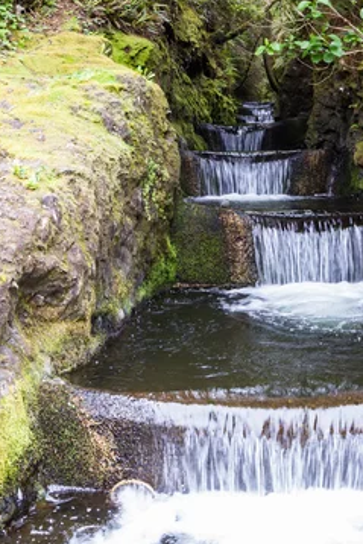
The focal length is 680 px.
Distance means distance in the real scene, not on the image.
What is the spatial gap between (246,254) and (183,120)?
640cm

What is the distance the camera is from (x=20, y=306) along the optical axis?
5.73 m

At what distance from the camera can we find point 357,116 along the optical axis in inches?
532

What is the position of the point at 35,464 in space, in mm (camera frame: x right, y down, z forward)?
(-1091, 1436, 5150)

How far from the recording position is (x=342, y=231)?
382 inches

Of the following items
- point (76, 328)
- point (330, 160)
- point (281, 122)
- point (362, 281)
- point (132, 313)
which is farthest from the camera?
point (281, 122)

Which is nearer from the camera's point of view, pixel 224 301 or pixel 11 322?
pixel 11 322

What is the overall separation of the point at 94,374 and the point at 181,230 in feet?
13.7

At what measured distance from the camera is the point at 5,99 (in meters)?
8.04

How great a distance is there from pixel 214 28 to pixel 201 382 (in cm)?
1568

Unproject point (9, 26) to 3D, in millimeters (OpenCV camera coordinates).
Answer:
(-2586, -3697, 10134)

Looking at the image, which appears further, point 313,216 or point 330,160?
point 330,160

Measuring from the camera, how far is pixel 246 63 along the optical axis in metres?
24.0

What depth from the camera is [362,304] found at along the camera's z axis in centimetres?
878

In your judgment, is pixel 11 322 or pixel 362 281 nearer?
pixel 11 322

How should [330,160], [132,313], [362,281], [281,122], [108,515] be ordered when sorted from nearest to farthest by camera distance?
[108,515] → [132,313] → [362,281] → [330,160] → [281,122]

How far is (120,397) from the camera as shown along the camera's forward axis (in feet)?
17.7

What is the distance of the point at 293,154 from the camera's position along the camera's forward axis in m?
13.8

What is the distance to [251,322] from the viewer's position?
26.6 feet

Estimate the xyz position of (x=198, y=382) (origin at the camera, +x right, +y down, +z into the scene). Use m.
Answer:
(0.15, 0.99, 6.20)

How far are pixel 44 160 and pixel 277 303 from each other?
3.83m

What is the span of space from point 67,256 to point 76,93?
122 inches

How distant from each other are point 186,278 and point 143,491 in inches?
200
